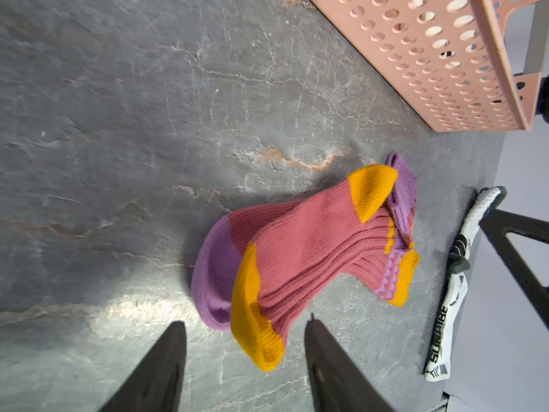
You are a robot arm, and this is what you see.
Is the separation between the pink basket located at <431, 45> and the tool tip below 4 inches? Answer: no
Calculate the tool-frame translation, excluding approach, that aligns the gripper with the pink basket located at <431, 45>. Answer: right by 5.6 inches, up by 4.3 inches
